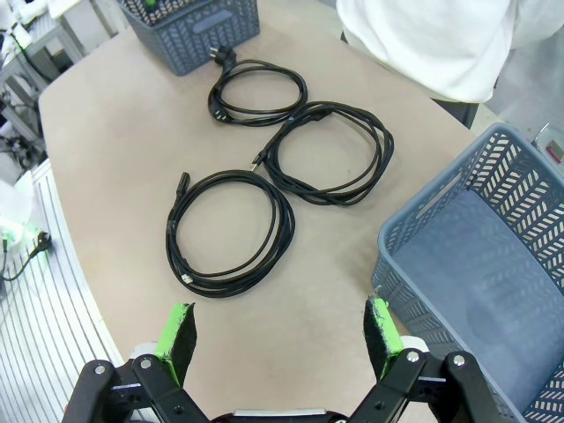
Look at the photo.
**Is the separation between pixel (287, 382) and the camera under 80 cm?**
yes

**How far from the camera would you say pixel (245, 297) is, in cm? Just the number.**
36.9

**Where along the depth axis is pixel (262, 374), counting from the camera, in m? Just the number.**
0.330

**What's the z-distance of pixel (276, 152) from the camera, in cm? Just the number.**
43.7

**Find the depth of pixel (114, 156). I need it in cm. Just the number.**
49.1

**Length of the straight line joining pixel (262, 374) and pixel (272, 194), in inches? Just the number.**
8.8

